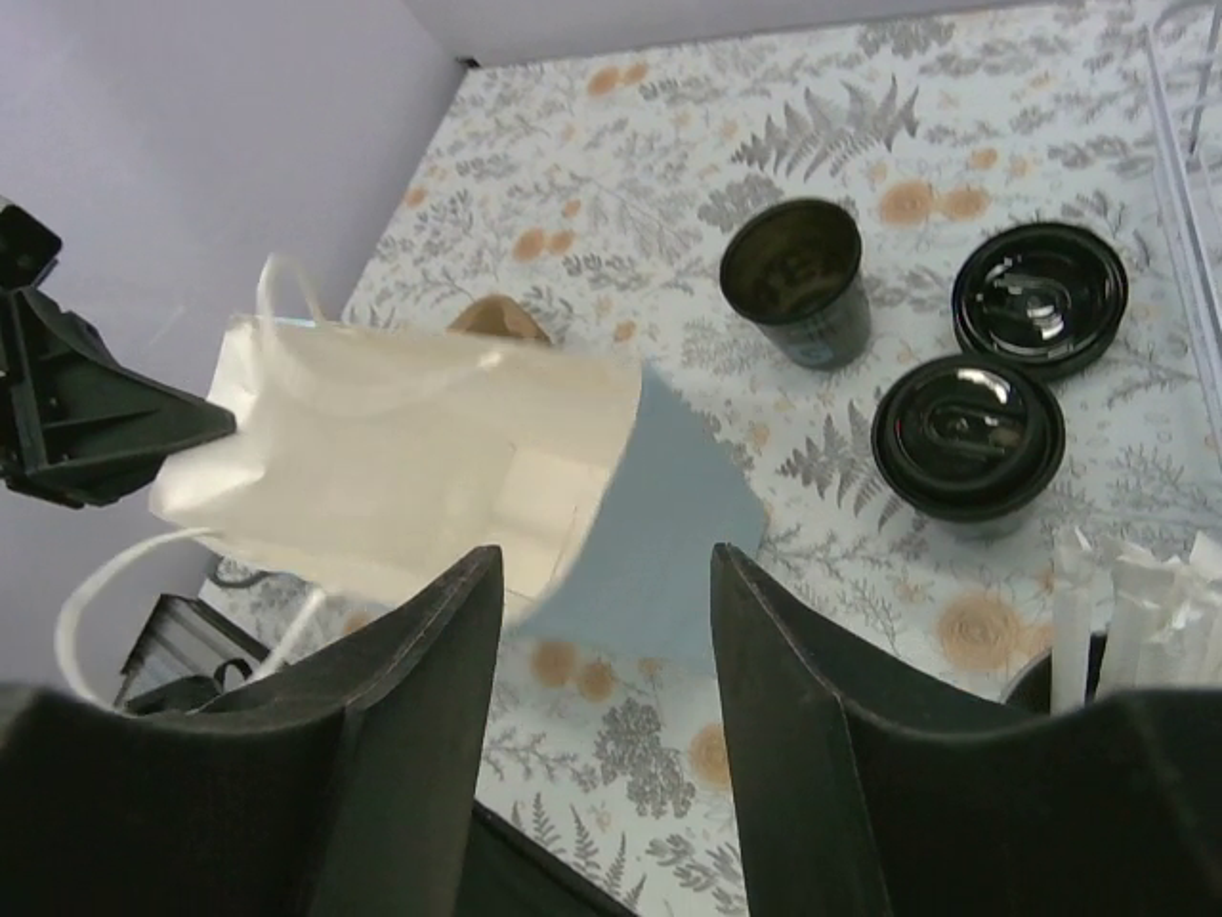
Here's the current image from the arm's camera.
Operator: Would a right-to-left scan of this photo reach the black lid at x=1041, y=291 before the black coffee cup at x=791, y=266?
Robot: yes
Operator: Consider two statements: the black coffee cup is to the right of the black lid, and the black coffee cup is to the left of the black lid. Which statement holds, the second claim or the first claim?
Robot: the second claim
